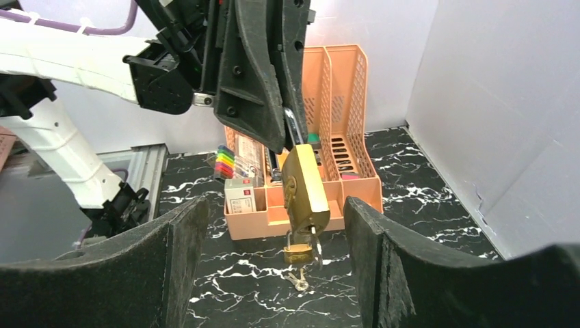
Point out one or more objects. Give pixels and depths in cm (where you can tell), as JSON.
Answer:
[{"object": "padlock", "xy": [306, 184], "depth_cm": 14.4}, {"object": "key", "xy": [317, 240]}]

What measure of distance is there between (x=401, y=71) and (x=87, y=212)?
81.6 centimetres

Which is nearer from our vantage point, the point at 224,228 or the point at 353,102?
the point at 224,228

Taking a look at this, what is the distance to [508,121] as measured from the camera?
57.4 cm

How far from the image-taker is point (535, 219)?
0.542 metres

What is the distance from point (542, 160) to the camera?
0.517m

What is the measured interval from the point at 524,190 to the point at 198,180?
0.710 metres

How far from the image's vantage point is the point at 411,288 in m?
0.069

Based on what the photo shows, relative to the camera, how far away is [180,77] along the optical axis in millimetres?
296

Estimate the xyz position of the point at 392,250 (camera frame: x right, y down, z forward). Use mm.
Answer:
(28, 23, 81)

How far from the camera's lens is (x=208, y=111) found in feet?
2.652

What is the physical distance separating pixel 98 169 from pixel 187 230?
18.64 inches

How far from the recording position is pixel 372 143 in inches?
33.81

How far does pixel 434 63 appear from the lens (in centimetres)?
76.5

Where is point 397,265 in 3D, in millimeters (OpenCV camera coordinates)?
(28, 26, 77)

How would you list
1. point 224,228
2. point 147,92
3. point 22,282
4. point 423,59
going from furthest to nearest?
point 423,59 → point 224,228 → point 147,92 → point 22,282

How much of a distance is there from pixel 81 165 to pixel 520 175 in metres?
0.780
